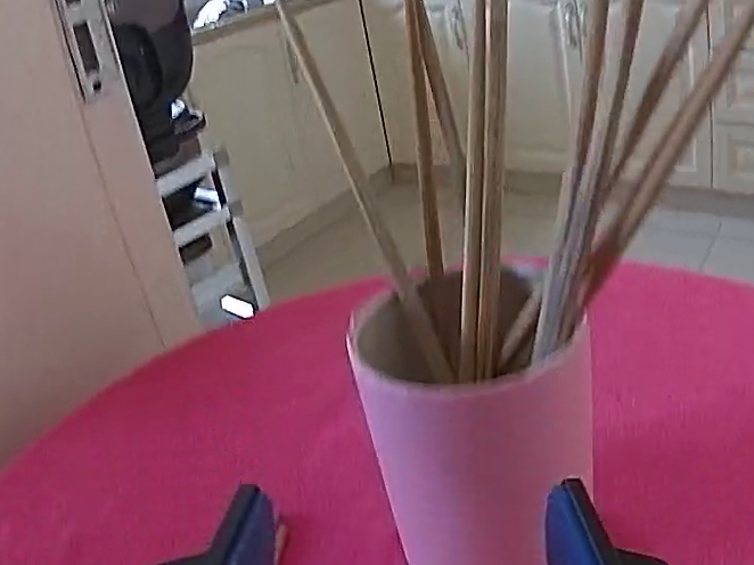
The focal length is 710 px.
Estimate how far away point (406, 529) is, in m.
0.253
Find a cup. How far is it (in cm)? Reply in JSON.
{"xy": [472, 459], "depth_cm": 20.9}
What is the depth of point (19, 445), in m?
0.478
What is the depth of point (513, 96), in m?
2.205
